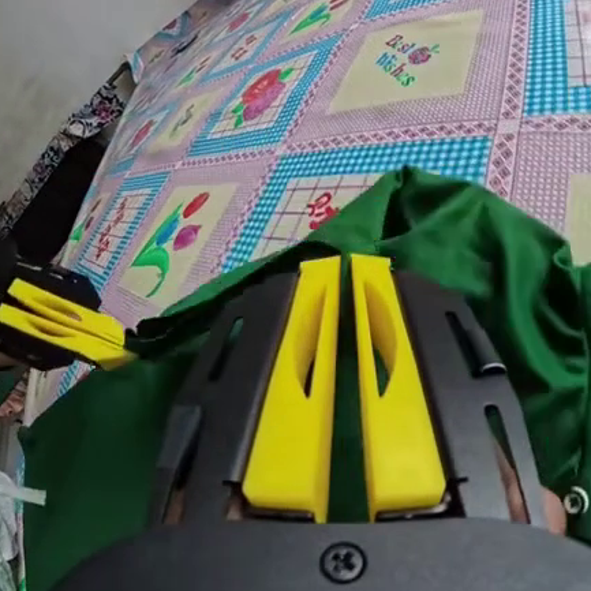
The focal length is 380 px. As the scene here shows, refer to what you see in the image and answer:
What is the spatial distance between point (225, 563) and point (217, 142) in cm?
57.7

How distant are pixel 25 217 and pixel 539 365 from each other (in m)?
3.08

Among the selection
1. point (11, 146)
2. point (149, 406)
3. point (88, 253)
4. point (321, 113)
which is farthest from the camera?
point (11, 146)

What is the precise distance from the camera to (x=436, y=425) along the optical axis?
0.224 feet

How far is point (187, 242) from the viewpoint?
443 millimetres

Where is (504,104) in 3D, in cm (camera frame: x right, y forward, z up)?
(16.0, 24.5, 14.9)

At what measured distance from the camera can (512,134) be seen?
226 mm

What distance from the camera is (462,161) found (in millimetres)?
245

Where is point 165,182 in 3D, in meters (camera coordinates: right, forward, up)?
(-0.218, 0.600, 0.182)

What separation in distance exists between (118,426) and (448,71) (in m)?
0.46

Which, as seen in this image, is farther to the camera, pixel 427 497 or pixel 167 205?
pixel 167 205

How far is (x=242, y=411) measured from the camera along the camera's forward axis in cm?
7.5

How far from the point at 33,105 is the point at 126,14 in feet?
2.76

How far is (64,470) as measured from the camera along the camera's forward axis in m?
0.38

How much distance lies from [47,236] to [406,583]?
2926 mm

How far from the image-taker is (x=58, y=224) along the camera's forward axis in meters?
2.31

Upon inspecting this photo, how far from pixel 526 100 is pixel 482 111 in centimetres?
3.6

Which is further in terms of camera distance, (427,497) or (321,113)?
(321,113)

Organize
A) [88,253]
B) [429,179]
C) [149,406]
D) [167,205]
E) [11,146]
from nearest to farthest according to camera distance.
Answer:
[429,179]
[149,406]
[167,205]
[88,253]
[11,146]

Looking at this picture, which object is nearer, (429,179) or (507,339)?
(507,339)

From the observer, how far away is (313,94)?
434mm

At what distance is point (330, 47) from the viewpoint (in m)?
0.48

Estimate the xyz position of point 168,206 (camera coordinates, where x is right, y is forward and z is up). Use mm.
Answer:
(-188, 537, 126)
